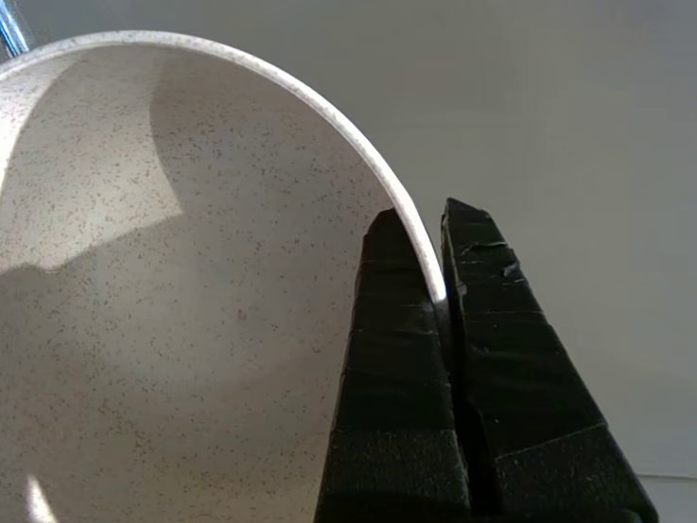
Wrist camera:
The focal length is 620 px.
Q1. Does the gap between the lens and pixel 659,168 exceed 16 inches? (yes/no)
A1. No.

Q2. Tell me the distance from the camera to pixel 104,422. I need it in inches.
A2. 7.0

Q3. does pixel 199,425 exceed 10 inches in distance from the camera
(yes/no)
A3. No.

Q4. Which object has the greater depth, pixel 493,27 or pixel 78,228?
A4. pixel 493,27

Q5. What's the distance to pixel 594,27 from the camera position in inches?
A5. 7.5

Q6. Is the separation between pixel 679,414 and the camera under 20 inches? (yes/no)
A6. Yes.

Q7. Let me check the distance from pixel 594,27 to pixel 104,422. I need it in inches.
A7. 7.4

